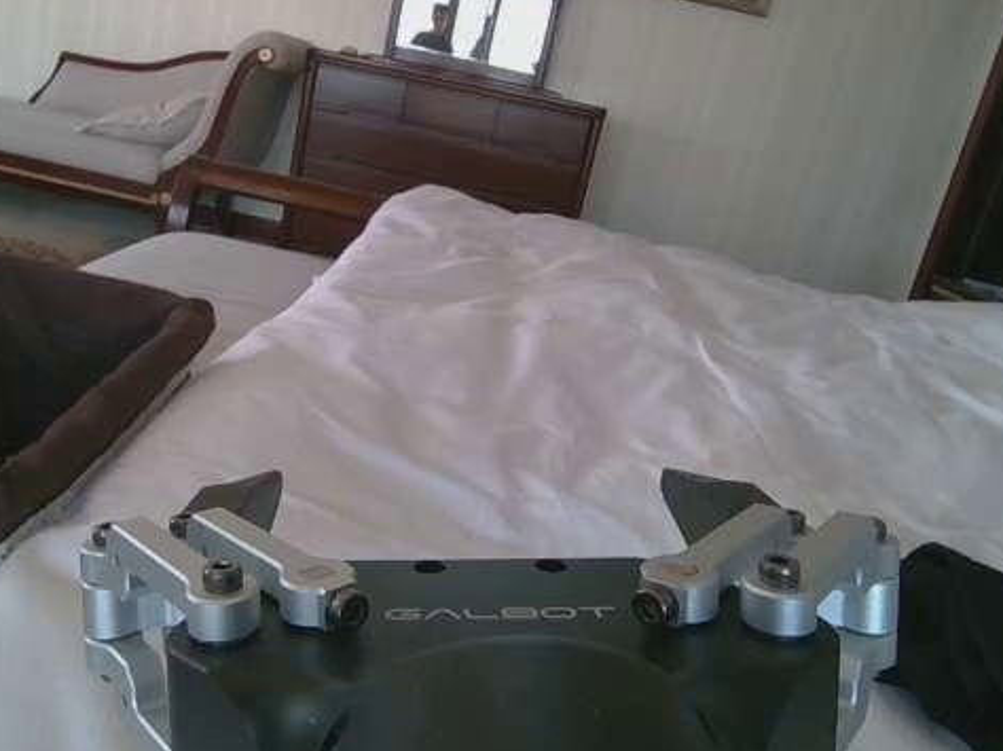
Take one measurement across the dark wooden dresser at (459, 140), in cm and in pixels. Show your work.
Real span ≈ 112.8 cm
Edges: (302, 111), (591, 166)
Span in the image = √((591 - 302)² + (166 - 111)²) = 294 px
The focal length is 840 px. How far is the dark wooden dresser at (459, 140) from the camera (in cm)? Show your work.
Depth = focal length · real span / span in the image = 840 · 112.8 / 294 = 322.3 cm
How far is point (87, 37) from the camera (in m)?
3.68
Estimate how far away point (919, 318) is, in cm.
162.5
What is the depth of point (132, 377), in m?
0.49
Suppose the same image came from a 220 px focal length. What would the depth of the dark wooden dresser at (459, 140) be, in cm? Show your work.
Depth = focal length · real span / span in the image = 220 · 112.8 / 294 = 84.4 cm
